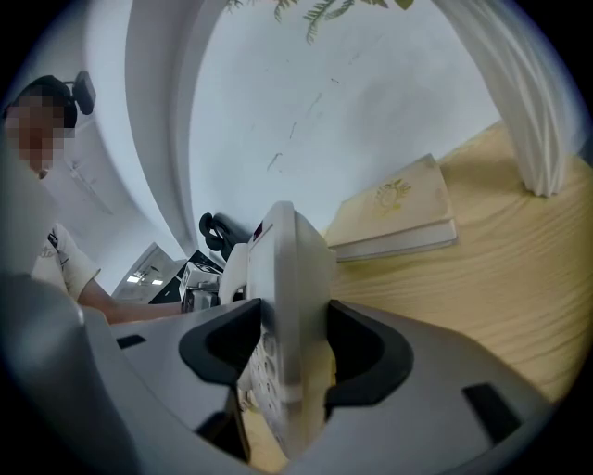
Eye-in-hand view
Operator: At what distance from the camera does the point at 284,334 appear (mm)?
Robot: 70
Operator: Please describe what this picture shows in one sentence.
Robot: A gripper with black-tipped jaws holds a pale, slim object near a book with a gold emblem, while a person whose face is blurred stands to the left.
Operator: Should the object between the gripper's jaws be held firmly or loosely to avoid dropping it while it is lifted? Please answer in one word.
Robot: Firmly
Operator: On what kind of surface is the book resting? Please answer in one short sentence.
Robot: It is resting on a light wood-grain surface.
